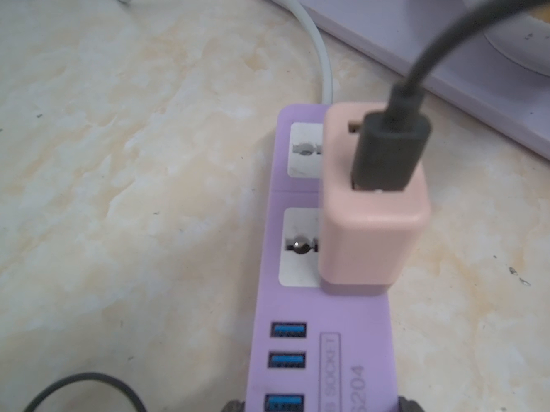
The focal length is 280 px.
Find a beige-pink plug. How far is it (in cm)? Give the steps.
Location: (374, 224)
Opposite edges: (321, 197), (429, 200)
Span in pixels = √((429 - 321)² + (200 - 197)²) = 108 px
True span ≈ 2.6 cm
Distance = focal length × true span / span in pixels = 280 × 2.6 / 108 = 6.7 cm
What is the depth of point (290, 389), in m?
0.083
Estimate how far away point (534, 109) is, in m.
0.172
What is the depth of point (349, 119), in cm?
7.6
